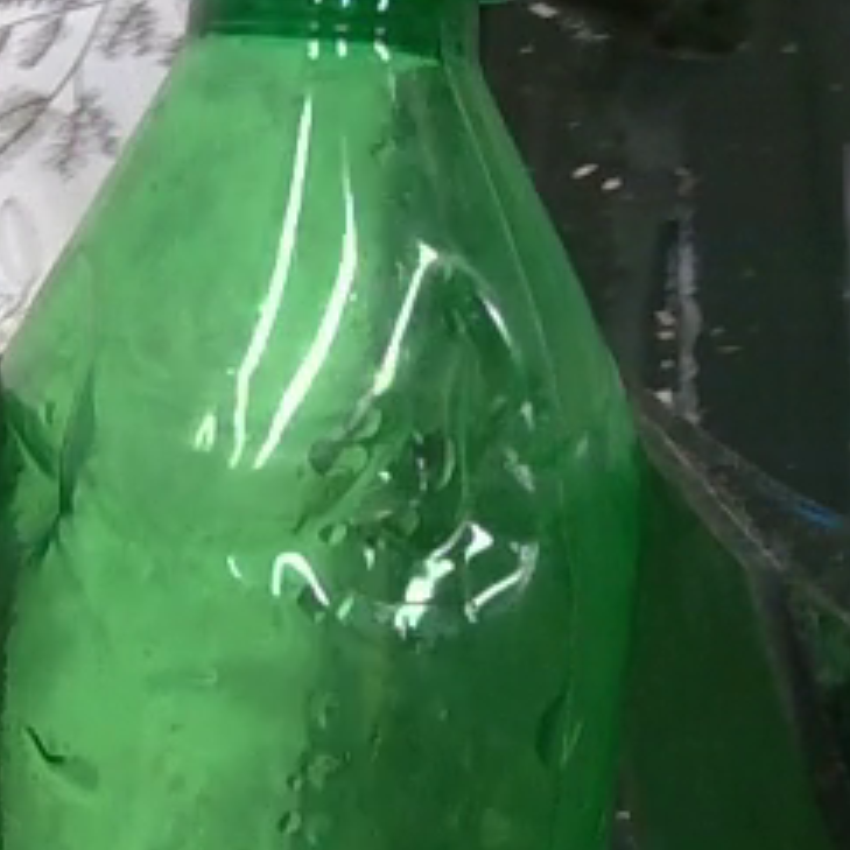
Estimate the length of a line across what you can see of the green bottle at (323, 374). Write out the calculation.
Physical size ≈ 5.1 cm
Edges: (4, 366), (616, 383)
Size in pixels = √((616 − 4)² + (383 − 366)²) = 612 px
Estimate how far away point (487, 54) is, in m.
0.376
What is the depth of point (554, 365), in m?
0.108
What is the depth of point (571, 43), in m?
0.388
